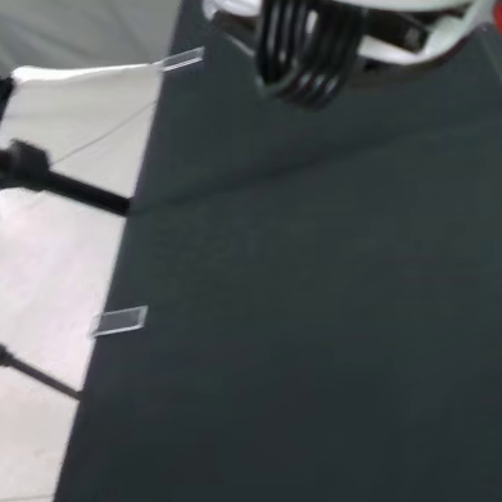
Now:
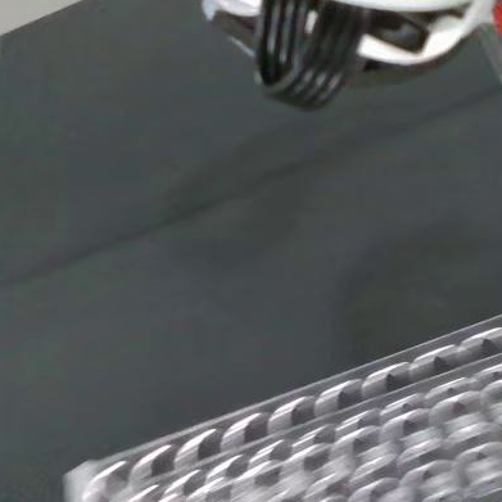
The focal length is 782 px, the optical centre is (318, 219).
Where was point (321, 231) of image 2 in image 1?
out of view
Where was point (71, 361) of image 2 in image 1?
out of view
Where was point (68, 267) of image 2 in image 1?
[498, 117]
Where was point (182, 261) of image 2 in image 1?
out of view
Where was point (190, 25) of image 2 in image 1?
out of view
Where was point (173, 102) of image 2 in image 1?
out of view
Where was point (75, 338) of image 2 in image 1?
out of view
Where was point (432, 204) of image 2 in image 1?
out of view
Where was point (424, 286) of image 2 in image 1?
out of view
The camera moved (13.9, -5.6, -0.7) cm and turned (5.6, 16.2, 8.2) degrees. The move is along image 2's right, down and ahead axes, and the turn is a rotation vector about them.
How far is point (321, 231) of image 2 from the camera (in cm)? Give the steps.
In image 1: out of view, so can't triangulate
Depth ≈ 51.2 cm
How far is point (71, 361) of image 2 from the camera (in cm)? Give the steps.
In image 1: out of view, so can't triangulate
Depth ≈ 51.0 cm
